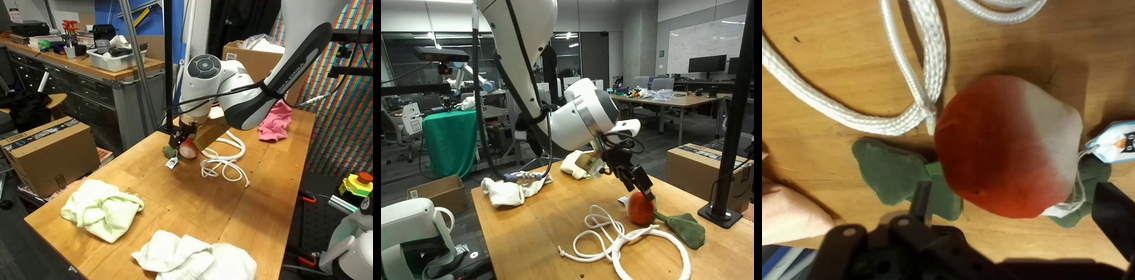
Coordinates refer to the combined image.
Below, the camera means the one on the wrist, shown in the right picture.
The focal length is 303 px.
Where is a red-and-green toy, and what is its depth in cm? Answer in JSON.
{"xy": [1009, 153], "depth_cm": 14.6}
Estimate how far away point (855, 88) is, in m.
0.228
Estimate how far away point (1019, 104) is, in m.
0.148
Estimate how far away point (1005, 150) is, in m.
0.146
